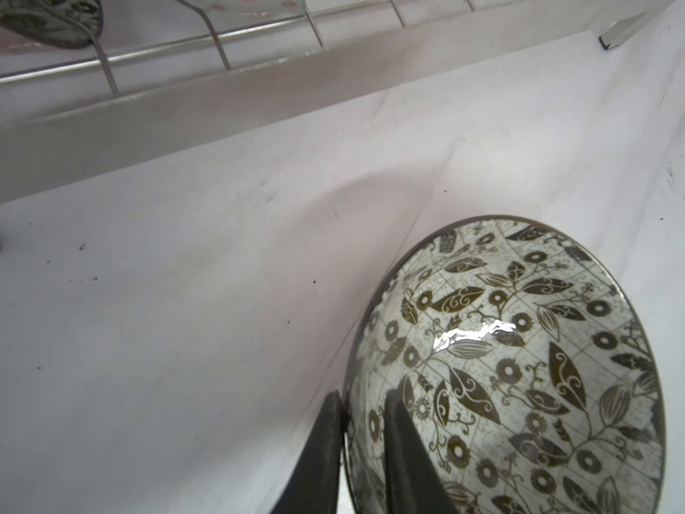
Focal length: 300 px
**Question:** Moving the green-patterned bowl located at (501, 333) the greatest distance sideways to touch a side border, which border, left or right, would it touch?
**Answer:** Left.

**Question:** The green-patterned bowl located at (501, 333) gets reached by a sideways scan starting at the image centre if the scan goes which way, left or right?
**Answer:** Right.

